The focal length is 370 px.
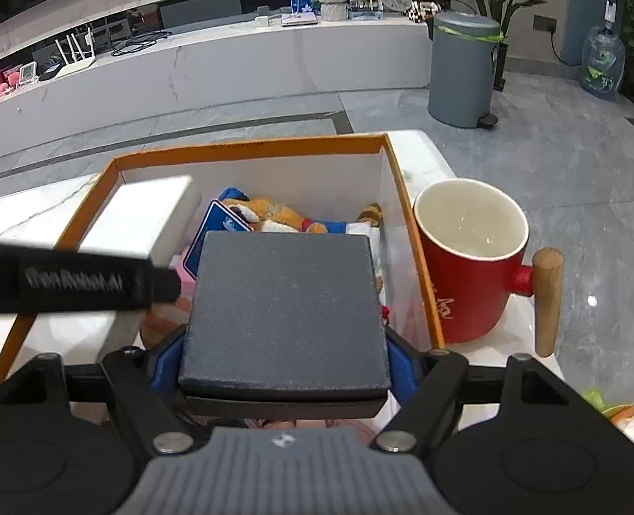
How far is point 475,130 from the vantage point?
4.314 feet

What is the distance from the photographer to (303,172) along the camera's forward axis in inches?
12.18

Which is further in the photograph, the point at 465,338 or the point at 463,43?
the point at 463,43

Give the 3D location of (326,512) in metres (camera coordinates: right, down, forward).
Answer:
(0.002, 0.034, 0.042)

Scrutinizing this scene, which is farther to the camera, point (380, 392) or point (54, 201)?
point (54, 201)

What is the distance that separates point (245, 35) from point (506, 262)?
1441 millimetres

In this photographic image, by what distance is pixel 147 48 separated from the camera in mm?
1318

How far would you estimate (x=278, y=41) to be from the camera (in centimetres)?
132.5

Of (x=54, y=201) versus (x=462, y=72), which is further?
(x=462, y=72)

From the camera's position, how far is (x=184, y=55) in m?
1.31

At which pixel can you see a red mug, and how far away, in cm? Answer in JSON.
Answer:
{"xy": [470, 266], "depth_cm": 22.7}

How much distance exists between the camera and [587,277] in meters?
0.82

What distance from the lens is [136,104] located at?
4.729ft

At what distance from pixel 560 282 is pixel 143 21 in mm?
1872

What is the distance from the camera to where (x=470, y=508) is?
1.62 inches

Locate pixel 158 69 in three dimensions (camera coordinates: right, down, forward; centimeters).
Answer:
(-65.1, -79.0, 134.2)

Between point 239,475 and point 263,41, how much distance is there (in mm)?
1562

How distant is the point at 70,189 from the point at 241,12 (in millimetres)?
1394

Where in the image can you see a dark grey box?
(285, 311)

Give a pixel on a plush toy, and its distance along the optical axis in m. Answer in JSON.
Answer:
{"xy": [277, 217], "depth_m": 0.289}
